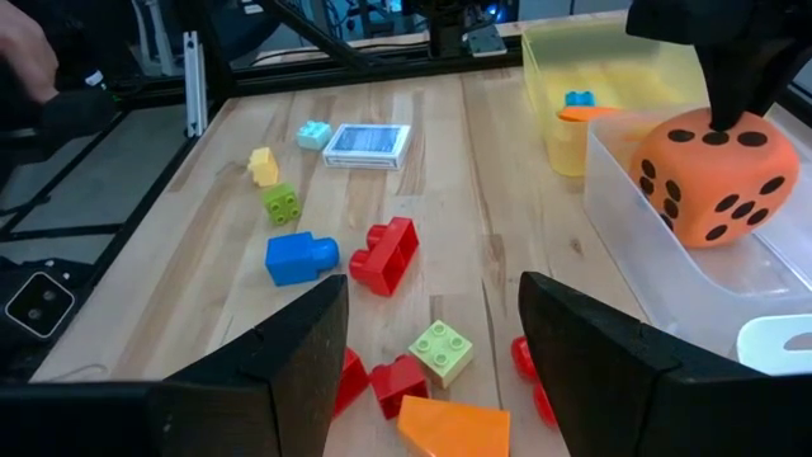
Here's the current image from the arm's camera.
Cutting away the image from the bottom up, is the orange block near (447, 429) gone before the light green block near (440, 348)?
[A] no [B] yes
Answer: B
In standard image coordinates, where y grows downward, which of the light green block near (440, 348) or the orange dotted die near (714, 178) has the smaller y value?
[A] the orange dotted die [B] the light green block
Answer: A
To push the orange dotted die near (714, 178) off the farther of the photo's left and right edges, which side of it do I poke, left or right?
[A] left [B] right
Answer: B
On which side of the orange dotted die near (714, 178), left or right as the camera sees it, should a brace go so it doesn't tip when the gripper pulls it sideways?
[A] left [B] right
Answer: A
